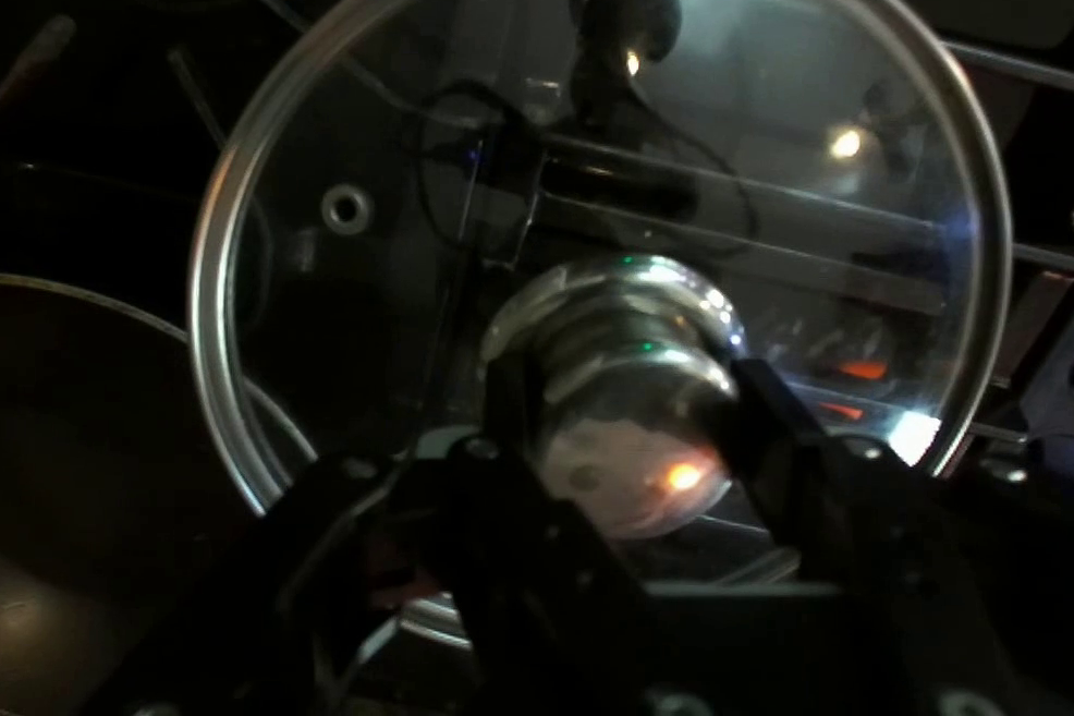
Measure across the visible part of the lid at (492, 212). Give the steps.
Physical size: about 17.7 cm
Edges: (199, 230), (1002, 183)
Size in the image = sqrt((1002 - 199)^2 + (230 - 183)^2) = 804 px
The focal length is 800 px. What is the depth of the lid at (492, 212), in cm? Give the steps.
Distance = focal length * physical size / size in the image = 800 * 17.7 / 804 = 17.6 cm
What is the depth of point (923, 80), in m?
0.170
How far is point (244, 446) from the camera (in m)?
0.196
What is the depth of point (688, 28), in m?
0.170
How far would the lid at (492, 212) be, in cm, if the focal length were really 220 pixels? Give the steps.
Distance = focal length * physical size / size in the image = 220 * 17.7 / 804 = 4.8 cm
